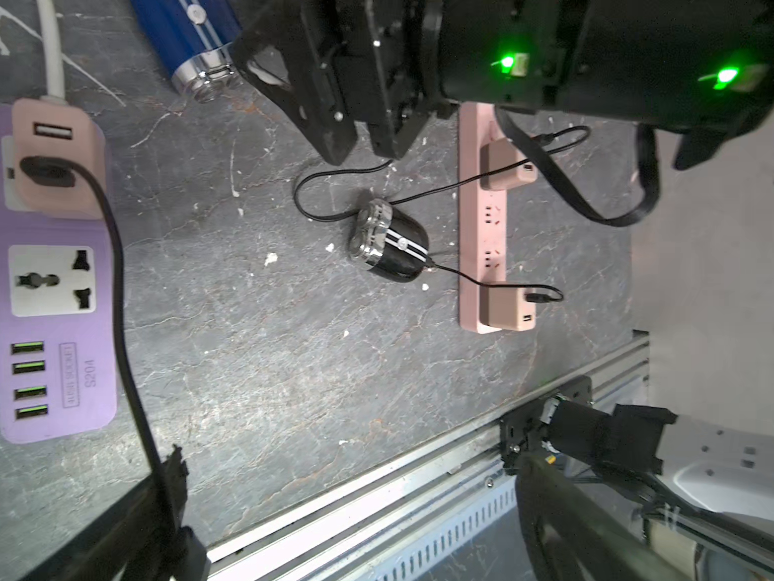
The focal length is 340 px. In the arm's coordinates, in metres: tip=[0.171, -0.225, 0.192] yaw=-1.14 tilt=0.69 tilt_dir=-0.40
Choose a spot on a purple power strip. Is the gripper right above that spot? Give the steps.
Purple power strip: at (79, 393)
Going straight down, the gripper lands at: (224, 358)
Error right in the image ≈ -0.080 m
Error up in the image ≈ -0.004 m
Image right, in the arm's axes = (cos(yaw), sin(yaw)) = (cos(-1.14), sin(-1.14)) = (0.418, -0.909)
Image up, in the arm's axes = (-sin(yaw), cos(yaw)) = (0.909, 0.418)
Move = error right × image right + error up × image up = -0.080 × (0.418, -0.909) + (-0.004) × (0.909, 0.418) = (-0.037, 0.071) m
Goal = tip + move = (0.171, -0.225) + (-0.037, 0.071) = (0.134, -0.154) m
Distance to move = √((-0.037)² + 0.071²) = 0.080 m
Lined up (within 0.02 m)? 0.080 ≥ 0.02, so no
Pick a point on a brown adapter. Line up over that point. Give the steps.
Brown adapter: at (56, 131)
Going straight down, the gripper lands at: (224, 358)
Error right in the image ≈ -0.084 m
Error up in the image ≈ 0.120 m
Image right, in the arm's axes = (cos(yaw), sin(yaw)) = (cos(-1.14), sin(-1.14)) = (0.418, -0.909)
Image up, in the arm's axes = (-sin(yaw), cos(yaw)) = (0.909, 0.418)
Move = error right × image right + error up × image up = -0.084 × (0.418, -0.909) + 0.120 × (0.909, 0.418) = (0.074, 0.127) m
Goal = tip + move = (0.171, -0.225) + (0.074, 0.127) = (0.245, -0.098) m
Distance to move = √(0.074² + 0.127²) = 0.147 m
Lined up before moving (within 0.02 m)? 0.147 ≥ 0.02, so no
